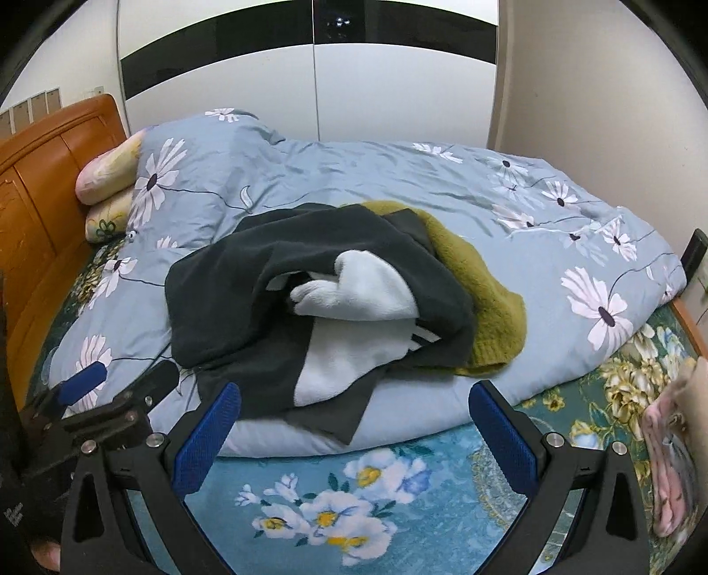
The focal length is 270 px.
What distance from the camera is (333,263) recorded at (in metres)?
0.247

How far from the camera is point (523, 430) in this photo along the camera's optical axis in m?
0.071

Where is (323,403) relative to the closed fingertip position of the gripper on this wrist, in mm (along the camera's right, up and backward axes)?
(-32, -68, -141)

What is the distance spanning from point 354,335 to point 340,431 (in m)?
0.105

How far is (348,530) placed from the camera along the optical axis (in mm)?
232

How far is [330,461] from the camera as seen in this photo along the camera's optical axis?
0.292m

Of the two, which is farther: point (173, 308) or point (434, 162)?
point (434, 162)

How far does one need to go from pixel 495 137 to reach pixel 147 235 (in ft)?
10.250

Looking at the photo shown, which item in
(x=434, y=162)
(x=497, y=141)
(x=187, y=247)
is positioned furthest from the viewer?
(x=497, y=141)

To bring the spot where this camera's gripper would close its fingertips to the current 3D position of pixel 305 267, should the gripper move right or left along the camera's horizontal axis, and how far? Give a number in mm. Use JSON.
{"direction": "left", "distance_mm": 45}

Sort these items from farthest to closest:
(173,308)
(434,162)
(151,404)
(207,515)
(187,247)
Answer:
1. (434,162)
2. (187,247)
3. (173,308)
4. (207,515)
5. (151,404)

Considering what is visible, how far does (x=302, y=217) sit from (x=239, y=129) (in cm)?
57.5

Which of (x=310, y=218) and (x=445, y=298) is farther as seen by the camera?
(x=310, y=218)

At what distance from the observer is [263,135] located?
76.1 centimetres

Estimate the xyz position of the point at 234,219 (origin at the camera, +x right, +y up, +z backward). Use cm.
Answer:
(-27.3, 19.5, -56.6)

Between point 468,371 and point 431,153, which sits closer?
point 468,371

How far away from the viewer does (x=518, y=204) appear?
2.116 feet

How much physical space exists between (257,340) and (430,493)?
10.80 inches

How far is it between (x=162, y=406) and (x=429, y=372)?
0.354 meters

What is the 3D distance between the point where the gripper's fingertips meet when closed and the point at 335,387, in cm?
14.5

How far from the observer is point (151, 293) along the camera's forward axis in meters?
0.385

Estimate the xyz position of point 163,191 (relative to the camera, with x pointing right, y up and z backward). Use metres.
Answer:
(-0.453, 0.269, -0.496)

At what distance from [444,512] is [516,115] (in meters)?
2.997

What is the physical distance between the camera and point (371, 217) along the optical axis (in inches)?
12.14

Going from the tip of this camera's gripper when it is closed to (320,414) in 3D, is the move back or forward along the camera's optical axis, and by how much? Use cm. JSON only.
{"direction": "forward", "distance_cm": 13.6}

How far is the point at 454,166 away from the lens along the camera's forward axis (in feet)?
2.648

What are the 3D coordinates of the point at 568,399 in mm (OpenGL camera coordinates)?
(342, -152, -311)
